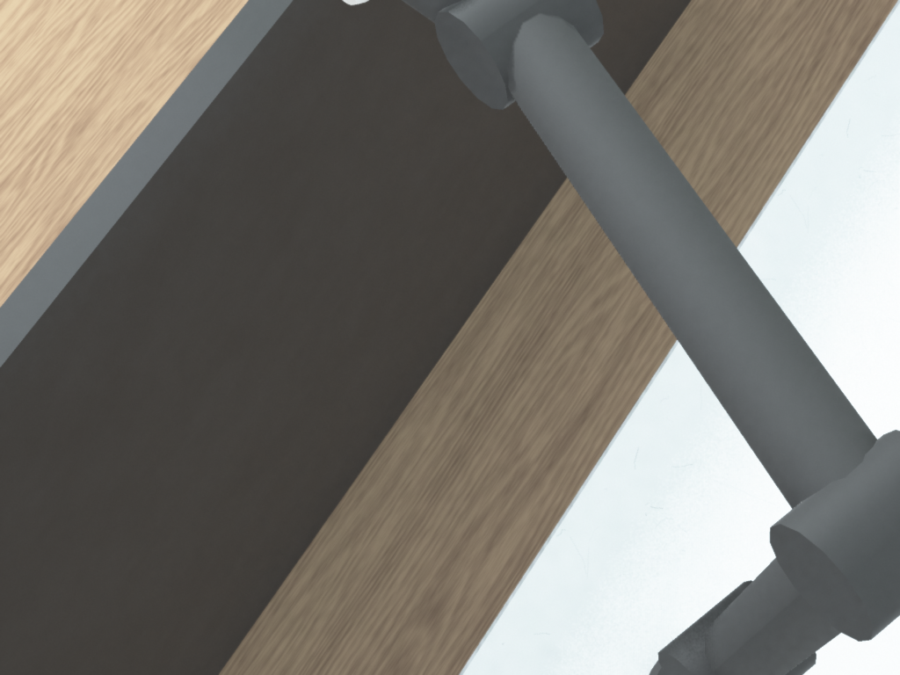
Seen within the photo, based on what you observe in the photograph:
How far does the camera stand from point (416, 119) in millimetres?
1328

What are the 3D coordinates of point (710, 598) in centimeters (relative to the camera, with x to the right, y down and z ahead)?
(14.9, 14.9, 107.4)

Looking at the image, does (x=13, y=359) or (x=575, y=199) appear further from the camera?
(x=575, y=199)

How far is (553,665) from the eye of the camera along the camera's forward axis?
105.8 centimetres

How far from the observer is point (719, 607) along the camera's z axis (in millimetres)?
918

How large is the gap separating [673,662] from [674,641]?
0.042 ft

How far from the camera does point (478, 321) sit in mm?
1847

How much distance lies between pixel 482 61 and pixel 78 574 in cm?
52.2

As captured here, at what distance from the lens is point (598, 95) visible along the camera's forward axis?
79.8cm

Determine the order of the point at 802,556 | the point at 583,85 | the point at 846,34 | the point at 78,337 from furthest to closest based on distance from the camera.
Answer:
the point at 846,34, the point at 78,337, the point at 583,85, the point at 802,556

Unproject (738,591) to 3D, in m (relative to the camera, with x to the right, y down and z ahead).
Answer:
(0.142, 0.125, 0.922)

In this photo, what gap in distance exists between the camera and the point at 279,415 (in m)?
1.425

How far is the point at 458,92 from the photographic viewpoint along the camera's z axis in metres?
1.387

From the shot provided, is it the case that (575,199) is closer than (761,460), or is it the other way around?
(761,460)

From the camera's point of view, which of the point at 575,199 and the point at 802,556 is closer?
the point at 802,556

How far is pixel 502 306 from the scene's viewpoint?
1.853 metres

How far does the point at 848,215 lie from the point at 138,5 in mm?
1034

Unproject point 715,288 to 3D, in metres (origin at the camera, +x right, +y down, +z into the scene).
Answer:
(0.103, -0.019, 0.728)

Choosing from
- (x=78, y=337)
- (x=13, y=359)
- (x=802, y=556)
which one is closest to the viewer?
(x=802, y=556)

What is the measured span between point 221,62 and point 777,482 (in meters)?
0.432

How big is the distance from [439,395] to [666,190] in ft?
3.497

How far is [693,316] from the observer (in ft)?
2.392

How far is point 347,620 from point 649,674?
73.9 centimetres
